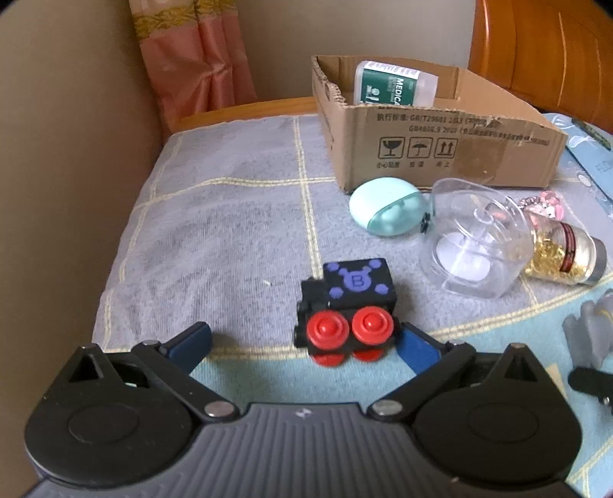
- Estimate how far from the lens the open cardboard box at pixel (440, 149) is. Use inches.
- 7.8in.
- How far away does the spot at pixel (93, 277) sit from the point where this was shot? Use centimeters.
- 39.2cm.
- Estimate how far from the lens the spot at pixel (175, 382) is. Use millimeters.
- 69mm.
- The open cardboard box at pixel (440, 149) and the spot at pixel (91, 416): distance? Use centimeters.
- 25.4cm.
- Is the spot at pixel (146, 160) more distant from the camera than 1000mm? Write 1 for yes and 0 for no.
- 0
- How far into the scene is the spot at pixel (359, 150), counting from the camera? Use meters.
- 0.198m.
